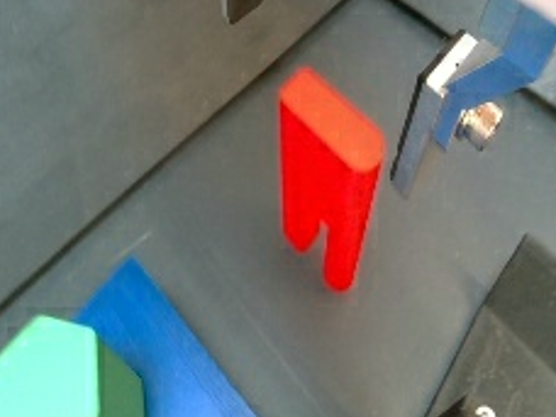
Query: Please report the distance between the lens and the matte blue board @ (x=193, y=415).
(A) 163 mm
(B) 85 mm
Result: (A) 163 mm
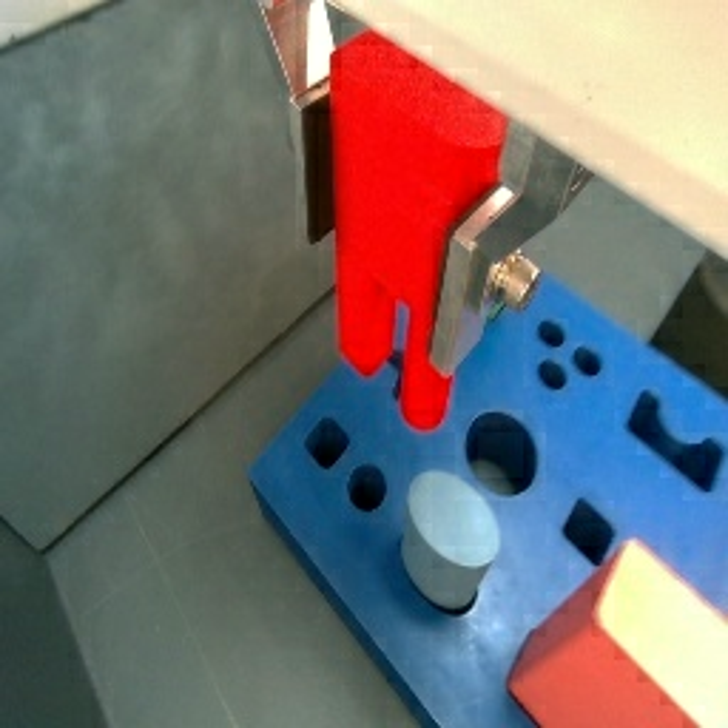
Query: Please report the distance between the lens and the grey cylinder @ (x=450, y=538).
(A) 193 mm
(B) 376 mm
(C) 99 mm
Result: (A) 193 mm
